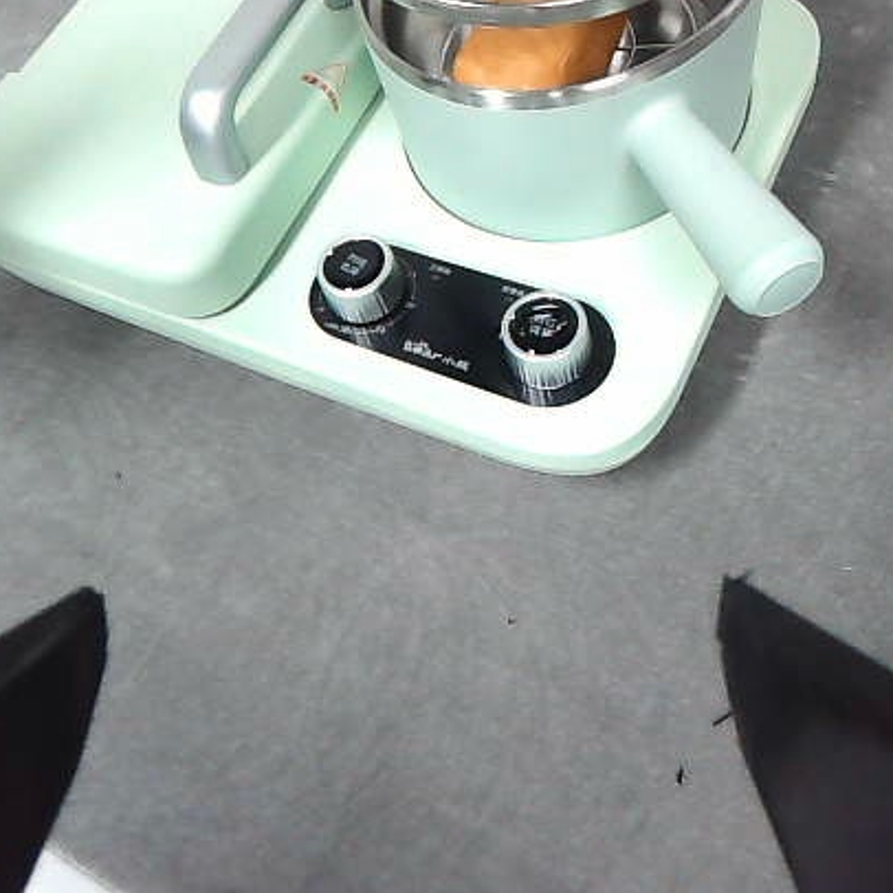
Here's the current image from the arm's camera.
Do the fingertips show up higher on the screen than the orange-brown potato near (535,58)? no
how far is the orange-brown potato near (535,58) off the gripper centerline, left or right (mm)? 44 to the right
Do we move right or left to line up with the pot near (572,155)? right
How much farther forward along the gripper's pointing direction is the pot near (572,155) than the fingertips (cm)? 26.6
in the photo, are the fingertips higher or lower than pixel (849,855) higher
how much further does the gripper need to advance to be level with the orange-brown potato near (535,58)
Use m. 0.271
